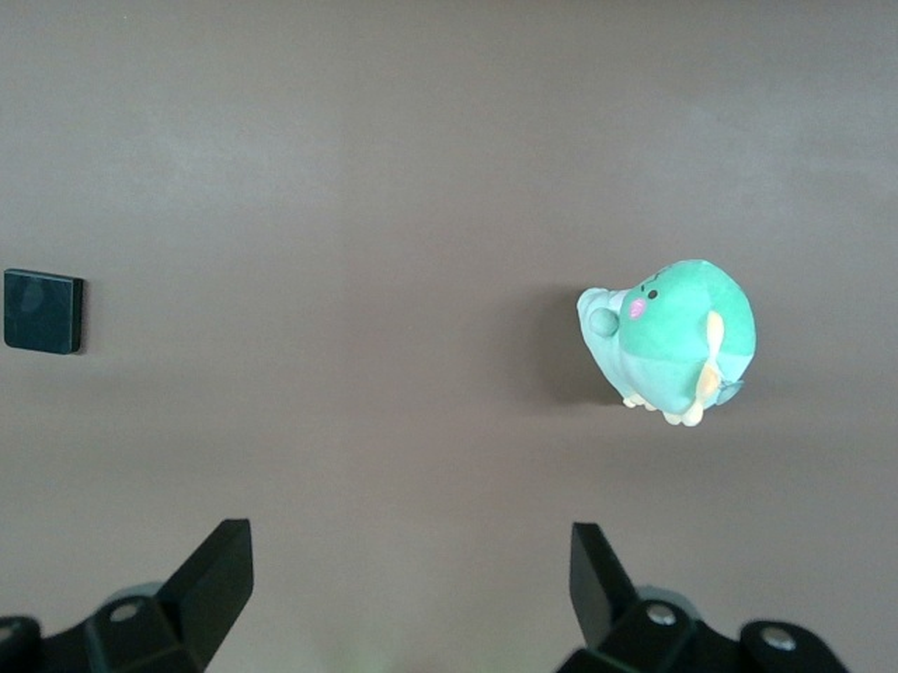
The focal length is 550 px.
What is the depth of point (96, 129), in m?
0.556
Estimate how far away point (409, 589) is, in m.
0.640
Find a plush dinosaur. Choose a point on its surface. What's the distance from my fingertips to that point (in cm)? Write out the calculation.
Where the fingertips would meet: at (416, 536), depth ≈ 16.4 cm
Plush dinosaur: at (674, 340), depth ≈ 41.5 cm
Forward = object depth − fingertip depth = 41.5 − 16.4 = 25.1 cm
Right of the fingertips ≈ 18.1 cm
Down from the fingertips ≈ -5.9 cm
Total distance = √(forward² + right² + down²) = √(25.1² + 18.1² + (-5.9)²) = 31.5 cm
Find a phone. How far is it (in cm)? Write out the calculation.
Location: (44, 310)
Edge pixels: (41, 350), (45, 273)
Size in the image = √((45 − 41)² + (350 − 273)²) = 77 px
Actual size ≈ 8.3 cm
Depth = focal length × actual size / size in the image = 550 × 8.3 / 77 = 59.3 cm
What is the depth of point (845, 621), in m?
0.643
